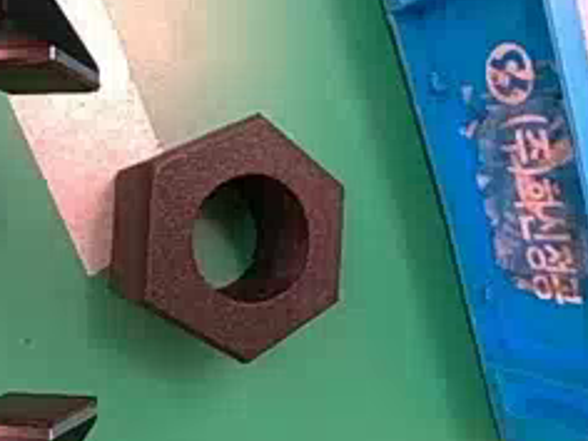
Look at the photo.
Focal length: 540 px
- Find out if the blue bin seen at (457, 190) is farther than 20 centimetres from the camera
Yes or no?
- Yes
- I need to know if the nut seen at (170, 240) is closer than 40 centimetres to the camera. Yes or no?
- Yes
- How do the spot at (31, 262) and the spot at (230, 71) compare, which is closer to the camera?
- The spot at (31, 262)
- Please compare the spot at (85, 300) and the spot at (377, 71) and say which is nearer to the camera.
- The spot at (85, 300)
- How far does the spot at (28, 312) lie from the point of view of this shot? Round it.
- 22 centimetres
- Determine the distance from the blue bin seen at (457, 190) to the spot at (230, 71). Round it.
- 15 centimetres
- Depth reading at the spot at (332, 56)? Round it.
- 29 centimetres
